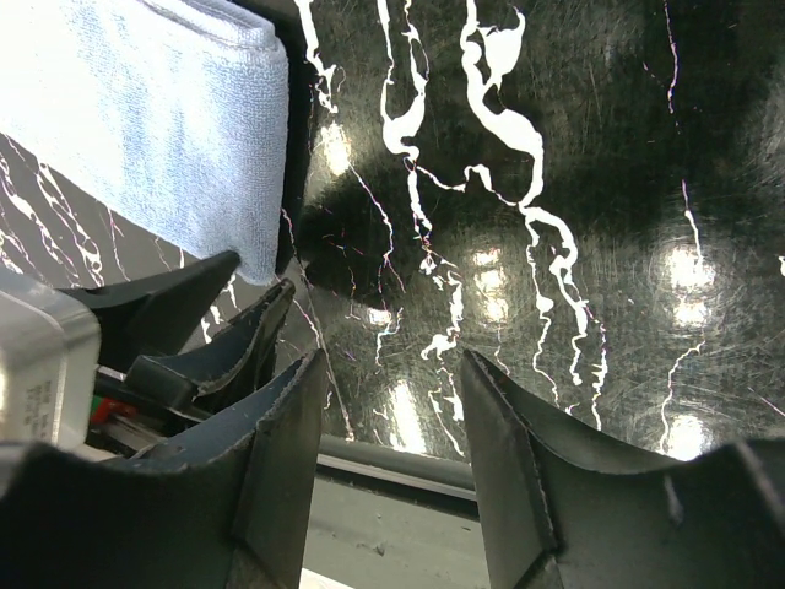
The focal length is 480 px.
Q: Tell me the distance from the viewpoint to the towel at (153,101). Report lengths in centimetres.
A: roughly 22.6 centimeters
Q: Side of the towel with respect to the end effector: left or right?
A: left
